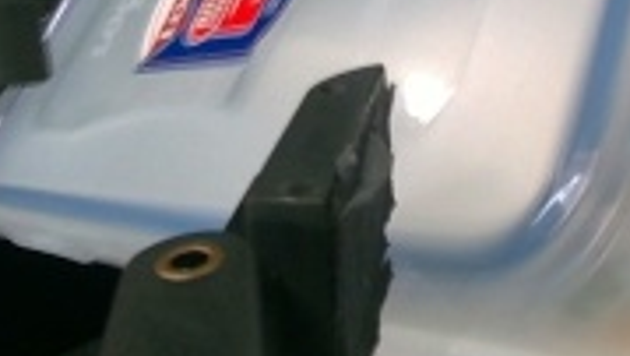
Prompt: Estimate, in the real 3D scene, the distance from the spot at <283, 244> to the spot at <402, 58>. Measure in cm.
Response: 6.7 centimeters

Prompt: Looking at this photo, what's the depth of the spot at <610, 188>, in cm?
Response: 9.1 centimeters

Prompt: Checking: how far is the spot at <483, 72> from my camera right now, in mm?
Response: 111 millimeters

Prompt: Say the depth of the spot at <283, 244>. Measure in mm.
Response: 75 millimeters

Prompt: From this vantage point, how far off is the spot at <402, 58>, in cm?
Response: 13.4 centimeters

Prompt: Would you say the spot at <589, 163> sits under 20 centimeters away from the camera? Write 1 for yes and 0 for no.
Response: 1

